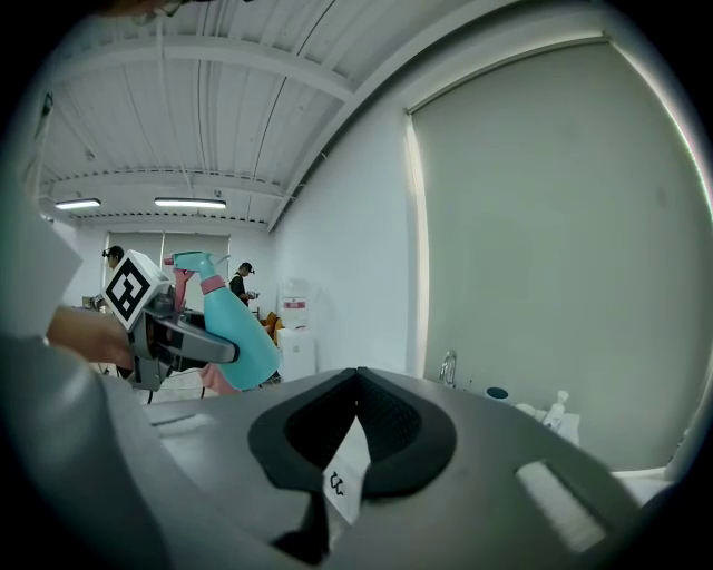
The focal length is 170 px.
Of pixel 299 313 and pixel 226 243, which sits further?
pixel 226 243

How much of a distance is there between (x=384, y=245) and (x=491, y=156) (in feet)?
2.45

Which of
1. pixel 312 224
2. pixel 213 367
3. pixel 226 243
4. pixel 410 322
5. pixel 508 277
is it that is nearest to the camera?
pixel 508 277

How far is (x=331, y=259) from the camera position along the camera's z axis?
1472mm

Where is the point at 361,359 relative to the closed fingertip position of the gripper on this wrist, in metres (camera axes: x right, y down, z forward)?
(0.040, 0.476, 1.015)

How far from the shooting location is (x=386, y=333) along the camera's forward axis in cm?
95.0

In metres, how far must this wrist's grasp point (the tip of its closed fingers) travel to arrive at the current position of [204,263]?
0.21

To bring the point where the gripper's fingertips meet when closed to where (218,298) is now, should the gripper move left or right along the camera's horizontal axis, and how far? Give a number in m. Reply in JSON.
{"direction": "left", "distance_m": 0.157}

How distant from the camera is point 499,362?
0.56 metres

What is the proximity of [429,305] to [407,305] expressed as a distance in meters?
0.14

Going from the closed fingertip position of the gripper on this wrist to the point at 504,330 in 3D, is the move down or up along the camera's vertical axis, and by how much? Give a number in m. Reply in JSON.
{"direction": "down", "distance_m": 0.144}

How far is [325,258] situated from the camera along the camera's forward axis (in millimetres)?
1560

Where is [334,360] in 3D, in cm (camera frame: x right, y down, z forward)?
(-19.5, 68.0, 141.4)

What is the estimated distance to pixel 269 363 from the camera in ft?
0.61

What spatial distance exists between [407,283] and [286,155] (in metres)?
2.17

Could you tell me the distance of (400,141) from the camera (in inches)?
33.28

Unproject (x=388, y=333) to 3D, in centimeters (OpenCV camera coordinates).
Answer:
(18.0, 28.5, 93.4)

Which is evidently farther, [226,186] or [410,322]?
[226,186]

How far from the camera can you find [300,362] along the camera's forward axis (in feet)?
4.72

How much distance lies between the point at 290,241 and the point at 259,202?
4.282ft

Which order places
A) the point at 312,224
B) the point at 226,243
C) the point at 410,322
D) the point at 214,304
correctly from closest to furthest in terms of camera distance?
the point at 214,304
the point at 410,322
the point at 312,224
the point at 226,243

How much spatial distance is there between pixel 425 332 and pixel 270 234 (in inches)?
183.31

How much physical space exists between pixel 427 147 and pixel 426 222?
20.29 inches

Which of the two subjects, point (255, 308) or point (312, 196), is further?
point (255, 308)

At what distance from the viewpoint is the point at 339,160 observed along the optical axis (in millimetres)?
1418

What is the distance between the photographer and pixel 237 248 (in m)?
3.84

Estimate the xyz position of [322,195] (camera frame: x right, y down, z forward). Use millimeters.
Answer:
(-368, -950, 1677)
